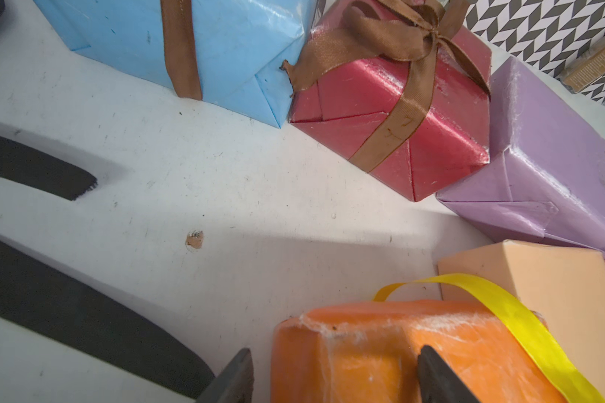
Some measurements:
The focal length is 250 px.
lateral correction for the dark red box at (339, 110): right
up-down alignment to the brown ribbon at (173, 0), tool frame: 0.118 m up
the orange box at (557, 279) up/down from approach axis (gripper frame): 0.034 m down
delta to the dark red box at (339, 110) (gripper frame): 0.016 m right / 0.065 m up / 0.122 m forward
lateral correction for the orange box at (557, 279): right
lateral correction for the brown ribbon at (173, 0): left
